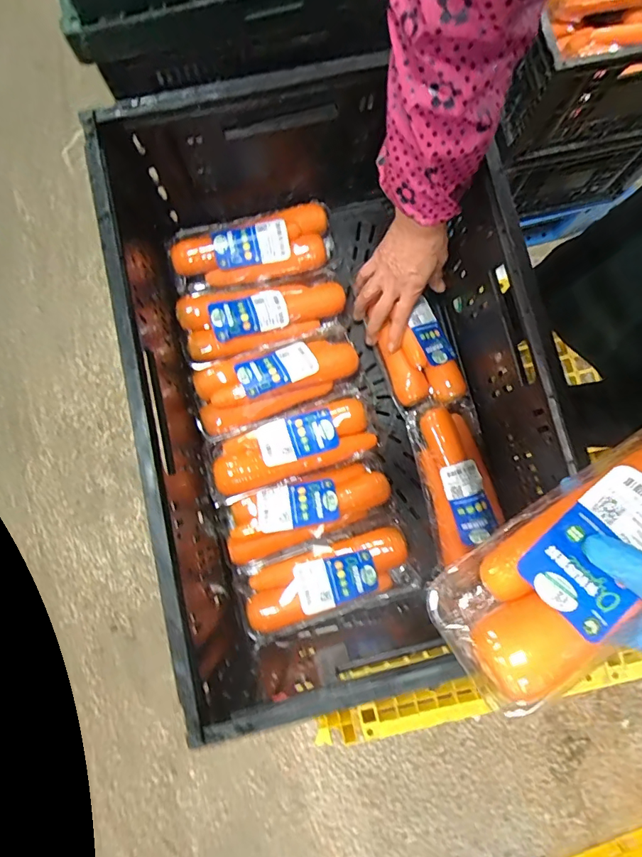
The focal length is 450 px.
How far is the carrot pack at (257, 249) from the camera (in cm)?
63.3
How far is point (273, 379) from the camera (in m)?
0.578
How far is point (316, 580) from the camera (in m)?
0.559
